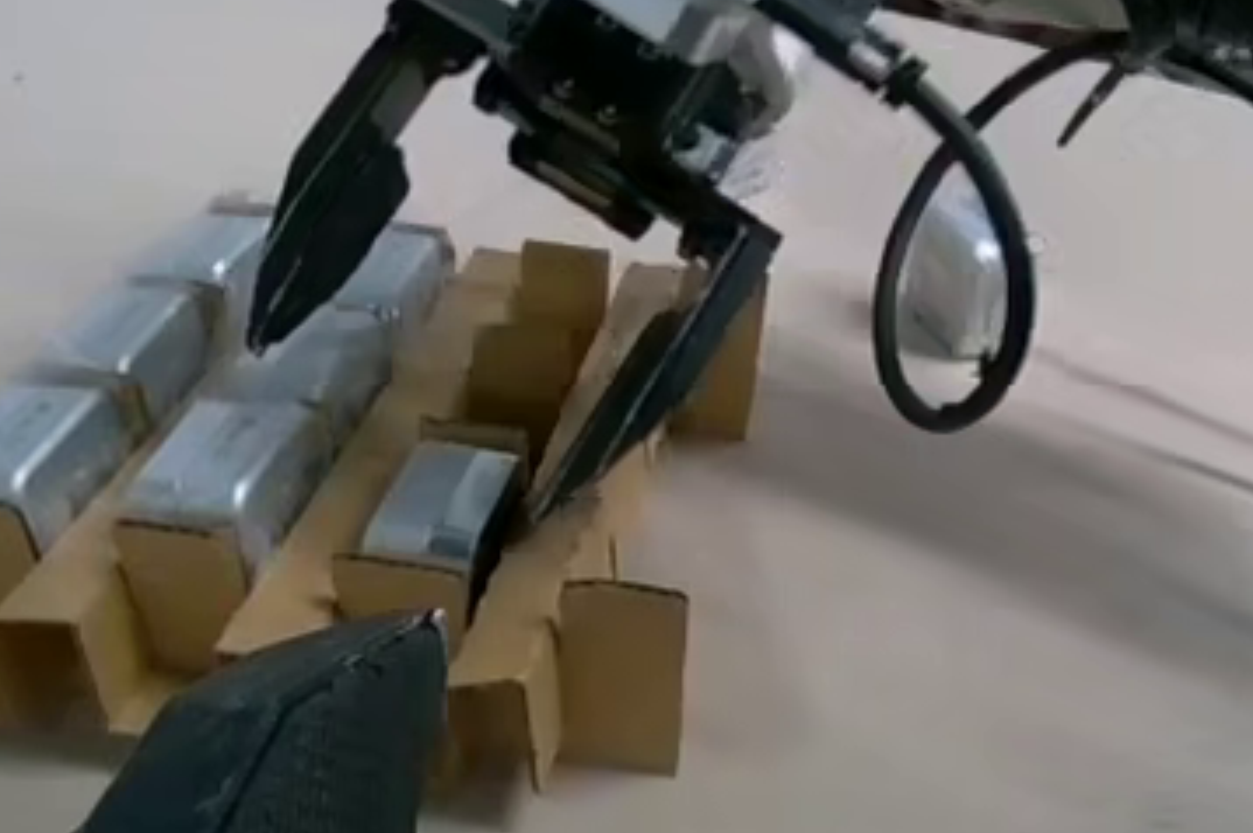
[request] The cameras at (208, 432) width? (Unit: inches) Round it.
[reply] My estimate is 1 inch.
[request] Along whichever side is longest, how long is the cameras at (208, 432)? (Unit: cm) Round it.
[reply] It comes to about 5 centimeters.
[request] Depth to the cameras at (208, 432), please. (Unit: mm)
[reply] The depth is 284 millimeters.
